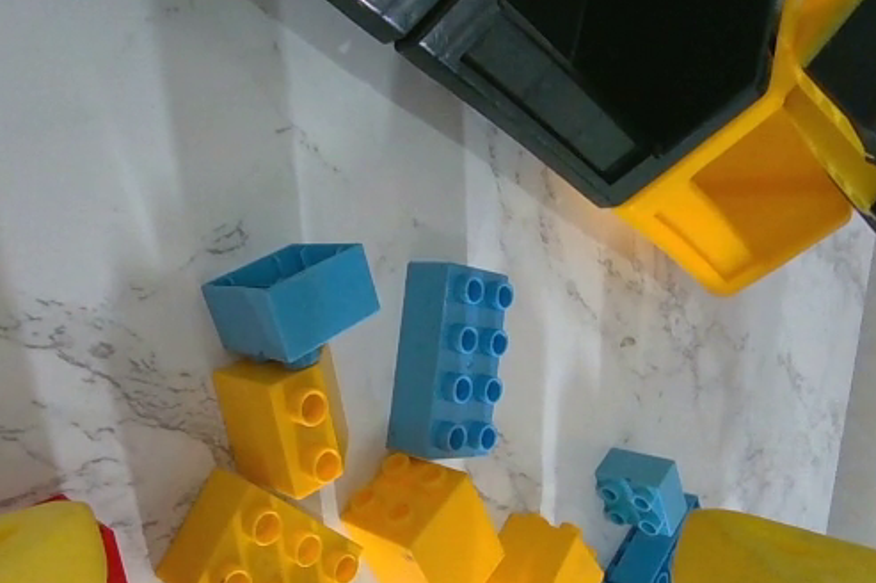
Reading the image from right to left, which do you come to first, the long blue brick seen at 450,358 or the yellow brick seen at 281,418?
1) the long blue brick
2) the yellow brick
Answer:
1
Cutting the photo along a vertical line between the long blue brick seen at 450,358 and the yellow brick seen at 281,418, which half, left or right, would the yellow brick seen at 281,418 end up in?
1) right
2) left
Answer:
2
